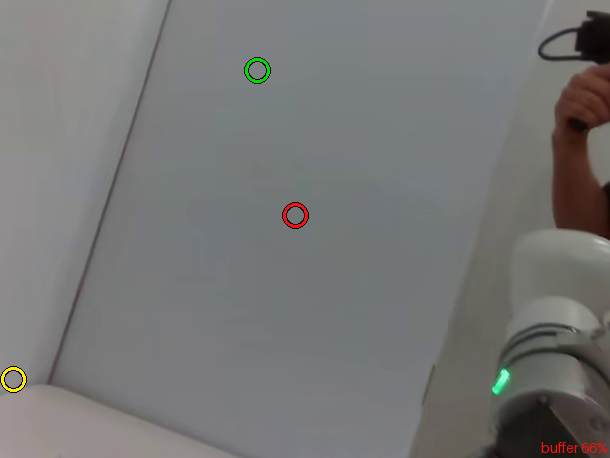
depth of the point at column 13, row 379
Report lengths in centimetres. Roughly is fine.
Looks like 70 centimeters.
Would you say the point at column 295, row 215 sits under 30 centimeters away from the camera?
no
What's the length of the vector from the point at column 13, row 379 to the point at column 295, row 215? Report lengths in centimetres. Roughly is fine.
About 31 centimeters apart.
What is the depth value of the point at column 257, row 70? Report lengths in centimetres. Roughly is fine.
Roughly 68 centimeters from the viewpoint.
